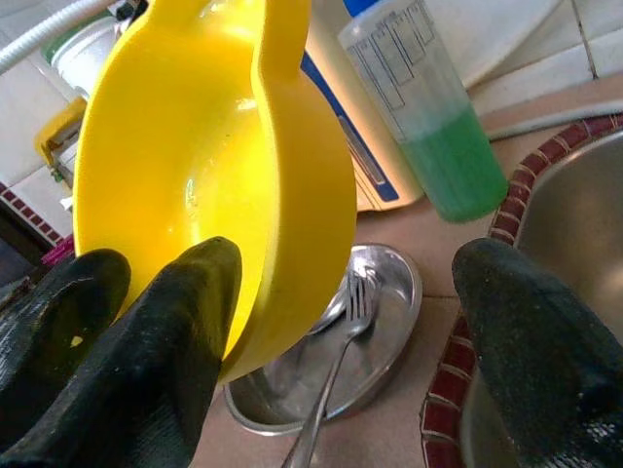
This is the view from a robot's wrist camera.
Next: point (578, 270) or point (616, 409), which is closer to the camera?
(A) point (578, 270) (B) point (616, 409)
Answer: (B) point (616, 409)
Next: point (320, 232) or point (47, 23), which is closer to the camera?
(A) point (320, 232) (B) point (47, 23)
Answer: (A) point (320, 232)
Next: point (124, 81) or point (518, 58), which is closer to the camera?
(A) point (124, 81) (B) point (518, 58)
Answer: (A) point (124, 81)
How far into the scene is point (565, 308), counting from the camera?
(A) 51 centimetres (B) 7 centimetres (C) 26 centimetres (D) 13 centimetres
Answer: (B) 7 centimetres
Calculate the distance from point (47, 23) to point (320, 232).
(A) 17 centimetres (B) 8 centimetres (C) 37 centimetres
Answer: (C) 37 centimetres
